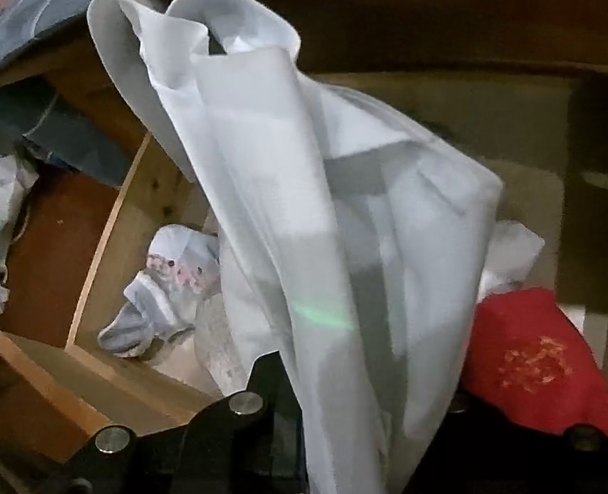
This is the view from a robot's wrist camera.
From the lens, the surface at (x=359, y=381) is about 0.072m away.
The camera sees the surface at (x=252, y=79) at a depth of 0.073m.
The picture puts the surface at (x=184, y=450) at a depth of 0.071m.
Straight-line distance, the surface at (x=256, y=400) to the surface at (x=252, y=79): 0.061m.
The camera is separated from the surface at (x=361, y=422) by 0.072m.
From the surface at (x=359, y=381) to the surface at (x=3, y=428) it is 1.161m.
